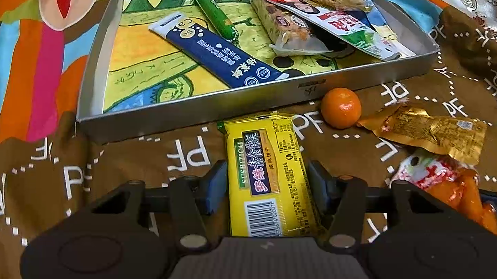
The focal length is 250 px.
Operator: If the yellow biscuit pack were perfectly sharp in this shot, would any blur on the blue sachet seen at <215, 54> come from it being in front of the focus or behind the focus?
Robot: Behind the focus.
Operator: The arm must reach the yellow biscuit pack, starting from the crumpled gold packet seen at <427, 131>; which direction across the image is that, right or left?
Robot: Left.
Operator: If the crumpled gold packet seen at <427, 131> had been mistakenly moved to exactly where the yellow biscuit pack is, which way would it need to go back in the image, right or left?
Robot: Right.
